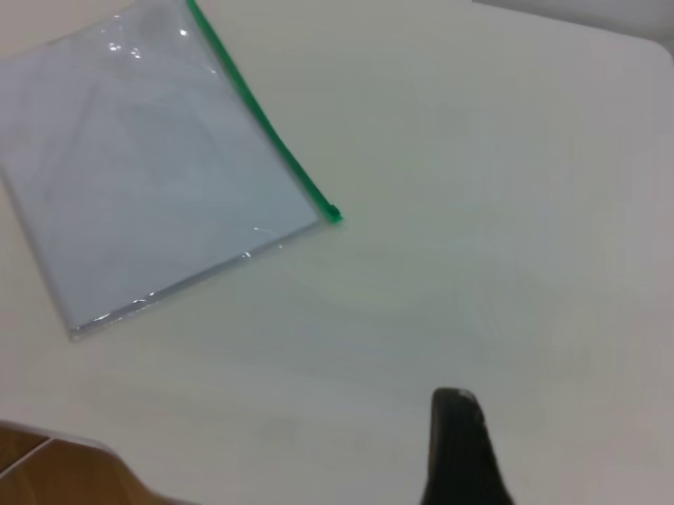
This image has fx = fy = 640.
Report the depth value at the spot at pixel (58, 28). Around 65.1 centimetres
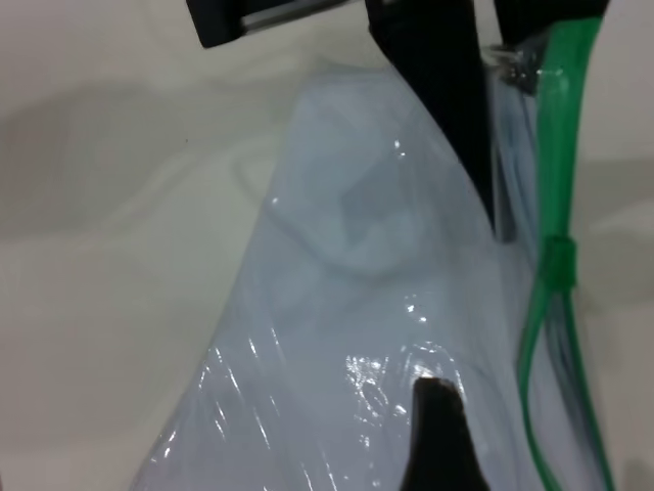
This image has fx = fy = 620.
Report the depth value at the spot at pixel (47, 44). Around 47.3 centimetres
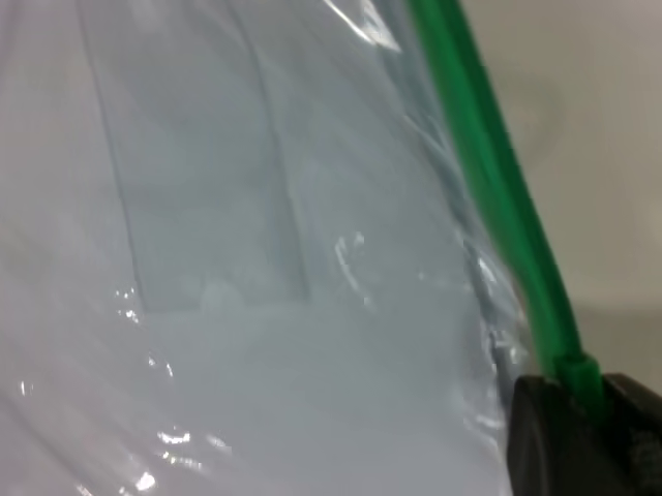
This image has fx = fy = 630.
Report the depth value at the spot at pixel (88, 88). Around 23.1 centimetres
